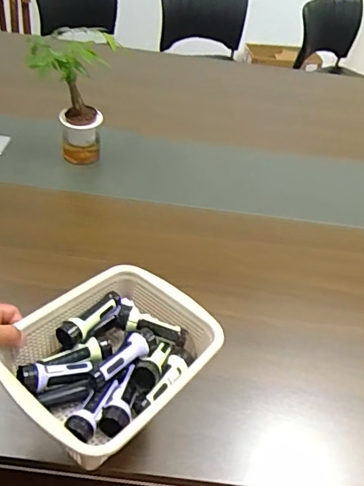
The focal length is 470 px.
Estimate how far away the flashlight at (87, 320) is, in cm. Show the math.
Opposite edges: (56, 339), (120, 298)
Actual size ~ 10.4 cm
Size in the image = sqrt((120 - 56)**2 + (339 - 298)**2) = 76 px
Distance from the camera = focal length * actual size / size in the image = 470 * 10.4 / 76 = 64.3 cm
